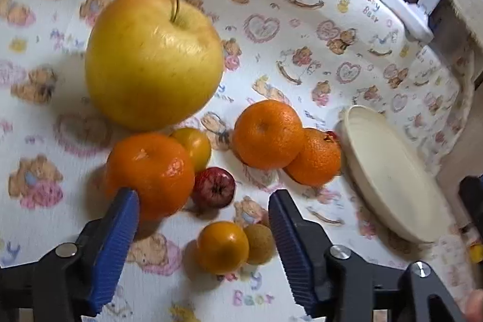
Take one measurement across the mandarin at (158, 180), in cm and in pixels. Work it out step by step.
Actual size: about 4.4 cm
Edges: (115, 146), (185, 202)
Size in pixels = sqrt((185 - 115)^2 + (202 - 146)^2) = 90 px
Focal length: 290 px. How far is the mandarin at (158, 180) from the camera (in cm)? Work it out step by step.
Distance = focal length * actual size / size in pixels = 290 * 4.4 / 90 = 14.2 cm
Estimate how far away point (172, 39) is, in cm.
14.8
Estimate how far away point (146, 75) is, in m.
0.144
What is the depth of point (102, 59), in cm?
14.5
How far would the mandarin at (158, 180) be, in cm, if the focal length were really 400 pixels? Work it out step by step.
Distance = focal length * actual size / size in pixels = 400 * 4.4 / 90 = 19.6 cm
